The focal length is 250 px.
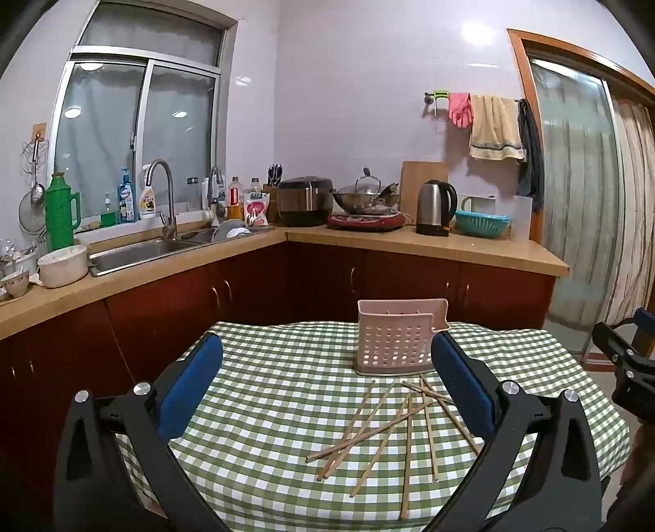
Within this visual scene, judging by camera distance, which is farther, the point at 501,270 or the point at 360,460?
the point at 501,270

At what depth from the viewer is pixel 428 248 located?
79.3 centimetres

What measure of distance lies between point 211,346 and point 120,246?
121.1 cm

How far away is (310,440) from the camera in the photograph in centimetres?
31.9

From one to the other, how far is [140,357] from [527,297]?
1234 mm

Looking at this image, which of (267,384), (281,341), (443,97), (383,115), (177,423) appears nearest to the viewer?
(177,423)

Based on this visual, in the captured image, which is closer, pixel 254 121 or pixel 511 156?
pixel 511 156

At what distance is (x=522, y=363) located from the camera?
43.3 centimetres

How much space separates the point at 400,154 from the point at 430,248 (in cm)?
75.6

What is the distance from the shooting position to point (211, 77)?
1222mm

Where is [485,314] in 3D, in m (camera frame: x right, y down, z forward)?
(0.554, 0.176, 0.747)

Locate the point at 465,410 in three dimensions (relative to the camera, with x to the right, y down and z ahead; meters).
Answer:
(0.052, 0.055, 0.073)

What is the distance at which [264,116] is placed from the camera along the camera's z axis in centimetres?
155.1

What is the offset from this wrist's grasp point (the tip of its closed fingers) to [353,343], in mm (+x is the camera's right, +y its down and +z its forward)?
(62, 158, 463)

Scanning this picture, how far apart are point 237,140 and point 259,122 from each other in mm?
256

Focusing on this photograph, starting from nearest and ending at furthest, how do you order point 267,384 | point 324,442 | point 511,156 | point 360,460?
point 360,460 → point 324,442 → point 267,384 → point 511,156

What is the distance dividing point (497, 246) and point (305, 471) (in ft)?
3.041

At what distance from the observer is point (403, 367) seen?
46.4 centimetres

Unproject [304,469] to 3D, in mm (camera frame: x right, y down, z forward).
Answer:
(-33, 287, 266)

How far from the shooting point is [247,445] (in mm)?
297

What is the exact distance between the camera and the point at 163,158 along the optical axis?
1161 mm

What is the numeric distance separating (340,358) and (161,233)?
1075mm

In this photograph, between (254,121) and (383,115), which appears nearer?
(383,115)

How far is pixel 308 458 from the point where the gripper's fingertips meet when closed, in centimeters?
27.6

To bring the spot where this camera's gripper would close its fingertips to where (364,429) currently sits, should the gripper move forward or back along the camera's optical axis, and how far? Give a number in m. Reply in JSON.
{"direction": "forward", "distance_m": 0.206}

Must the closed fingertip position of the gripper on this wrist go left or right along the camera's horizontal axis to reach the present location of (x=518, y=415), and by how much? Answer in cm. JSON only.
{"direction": "right", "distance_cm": 5.8}

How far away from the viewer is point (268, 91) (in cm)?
152.1
